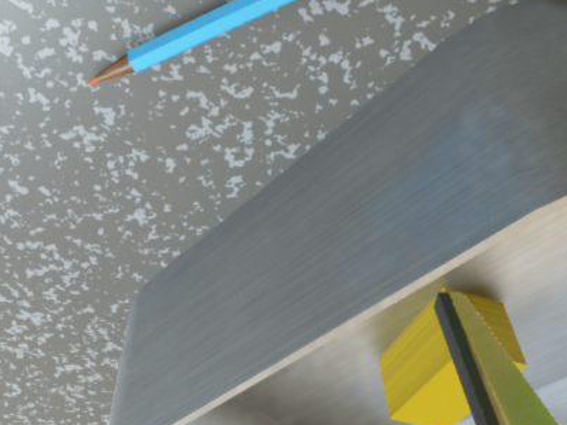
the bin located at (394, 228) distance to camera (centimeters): 18.9
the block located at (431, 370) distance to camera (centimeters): 29.7
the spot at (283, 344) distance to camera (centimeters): 19.9
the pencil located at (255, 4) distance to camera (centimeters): 19.8
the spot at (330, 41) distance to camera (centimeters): 21.8
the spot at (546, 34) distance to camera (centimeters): 19.5
